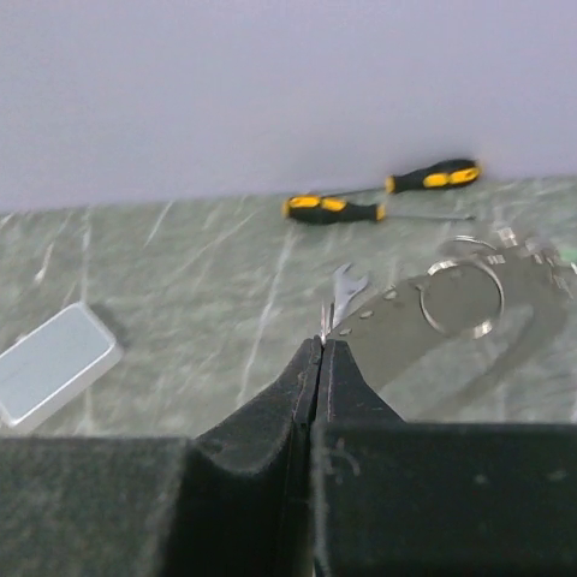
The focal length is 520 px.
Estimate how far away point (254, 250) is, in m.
0.54
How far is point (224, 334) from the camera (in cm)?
49.0
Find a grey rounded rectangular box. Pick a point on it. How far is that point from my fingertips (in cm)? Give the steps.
Where the fingertips would meet: pixel (327, 351), depth ≈ 14.9 cm
Grey rounded rectangular box: pixel (51, 363), depth ≈ 45.4 cm
Forward = object depth − fingertip depth = 45.4 − 14.9 = 30.5 cm
Right of the fingertips ≈ -25.4 cm
Down from the fingertips ≈ 4.9 cm
Straight-line distance = √(forward² + right² + down²) = √(30.5² + (-25.4)² + 4.9²) = 40.0 cm
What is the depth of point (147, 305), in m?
0.51
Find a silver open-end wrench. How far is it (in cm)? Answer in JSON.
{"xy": [345, 284], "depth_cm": 51.4}
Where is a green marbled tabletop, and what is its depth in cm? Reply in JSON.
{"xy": [189, 289], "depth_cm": 51.8}
